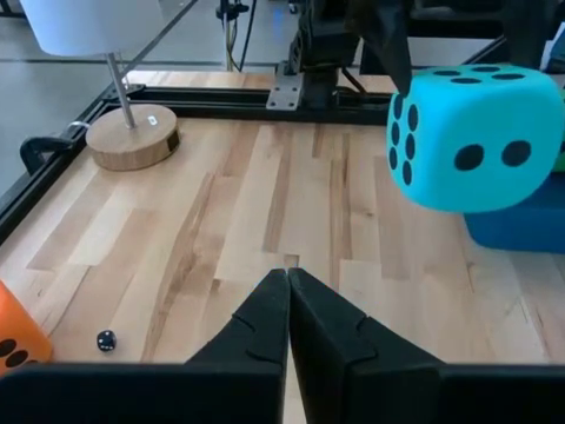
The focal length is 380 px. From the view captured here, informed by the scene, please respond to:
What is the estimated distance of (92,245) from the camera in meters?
0.44

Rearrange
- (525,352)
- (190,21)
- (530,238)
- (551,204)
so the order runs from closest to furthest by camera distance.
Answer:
1. (525,352)
2. (530,238)
3. (551,204)
4. (190,21)

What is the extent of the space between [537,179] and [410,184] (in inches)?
2.84

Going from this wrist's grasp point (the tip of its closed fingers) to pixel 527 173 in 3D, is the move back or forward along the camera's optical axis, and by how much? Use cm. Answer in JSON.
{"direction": "forward", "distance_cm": 12.9}

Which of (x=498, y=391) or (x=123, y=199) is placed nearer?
(x=498, y=391)

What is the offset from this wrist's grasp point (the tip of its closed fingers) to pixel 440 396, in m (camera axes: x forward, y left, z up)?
(-0.072, -0.014, 0.002)

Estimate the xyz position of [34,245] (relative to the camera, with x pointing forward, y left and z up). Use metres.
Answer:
(0.437, 0.301, -0.041)

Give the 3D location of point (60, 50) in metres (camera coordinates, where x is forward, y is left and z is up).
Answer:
(0.417, 0.255, 0.186)

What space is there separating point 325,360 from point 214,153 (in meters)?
0.52

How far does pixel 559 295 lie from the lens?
0.39m

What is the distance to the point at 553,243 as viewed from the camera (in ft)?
1.36

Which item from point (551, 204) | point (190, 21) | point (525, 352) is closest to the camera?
point (525, 352)

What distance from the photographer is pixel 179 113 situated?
25.32 inches

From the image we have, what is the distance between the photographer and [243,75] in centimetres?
74.4

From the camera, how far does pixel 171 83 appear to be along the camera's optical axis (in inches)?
28.67

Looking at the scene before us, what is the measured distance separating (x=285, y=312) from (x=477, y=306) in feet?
1.19

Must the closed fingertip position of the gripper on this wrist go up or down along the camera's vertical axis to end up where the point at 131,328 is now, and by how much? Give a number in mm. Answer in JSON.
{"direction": "down", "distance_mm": 93}

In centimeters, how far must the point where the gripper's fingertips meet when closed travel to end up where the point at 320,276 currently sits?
30.2

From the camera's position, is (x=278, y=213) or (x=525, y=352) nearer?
(x=525, y=352)

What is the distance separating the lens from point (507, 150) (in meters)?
0.23

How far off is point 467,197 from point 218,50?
344.0cm

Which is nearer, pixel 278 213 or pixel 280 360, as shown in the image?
pixel 280 360

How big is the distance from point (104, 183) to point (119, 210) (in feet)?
0.23

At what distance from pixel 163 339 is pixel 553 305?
0.37 meters

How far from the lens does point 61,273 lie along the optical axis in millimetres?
406

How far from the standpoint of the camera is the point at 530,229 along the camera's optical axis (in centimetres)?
40.2

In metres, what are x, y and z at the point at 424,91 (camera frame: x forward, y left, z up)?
(0.235, -0.084, 0.072)
